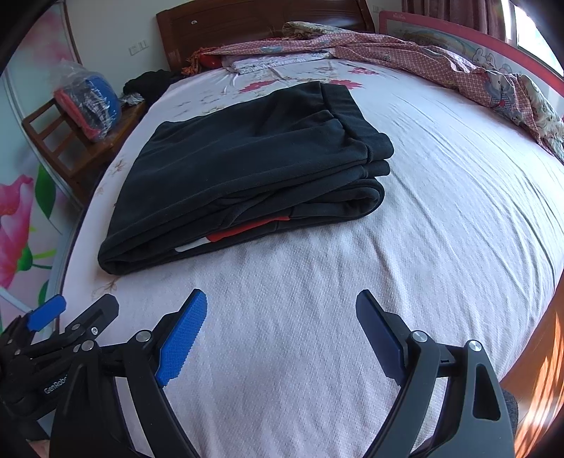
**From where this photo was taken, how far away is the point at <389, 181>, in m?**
It's roughly 0.211 m from the lens.

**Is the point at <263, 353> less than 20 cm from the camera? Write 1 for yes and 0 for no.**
1

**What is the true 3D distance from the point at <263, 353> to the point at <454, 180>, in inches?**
Around 11.0 in.

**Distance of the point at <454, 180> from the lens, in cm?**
The point at <454, 180> sits about 20.3 cm away.

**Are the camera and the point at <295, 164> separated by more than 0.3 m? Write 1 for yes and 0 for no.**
0

